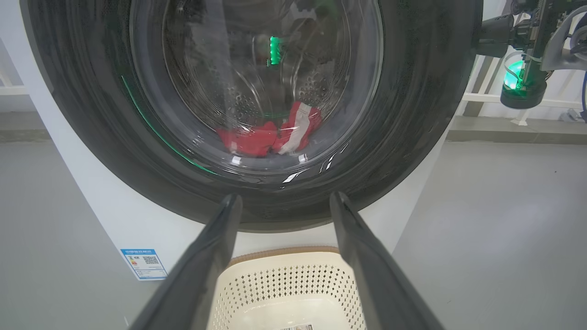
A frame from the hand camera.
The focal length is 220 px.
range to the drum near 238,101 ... 37.6 centimeters.
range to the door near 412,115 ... 28.8 centimeters.
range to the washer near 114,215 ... 38.0 centimeters.
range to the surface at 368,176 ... 33.2 centimeters.
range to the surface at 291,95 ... 37.9 centimeters.
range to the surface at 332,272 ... 47.3 centimeters.
